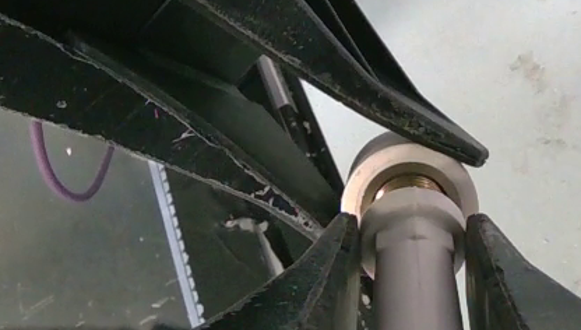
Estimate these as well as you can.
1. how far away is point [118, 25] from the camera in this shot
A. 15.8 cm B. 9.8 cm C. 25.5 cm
A
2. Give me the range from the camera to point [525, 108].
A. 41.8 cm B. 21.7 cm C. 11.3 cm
A
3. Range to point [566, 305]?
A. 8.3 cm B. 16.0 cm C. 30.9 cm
A
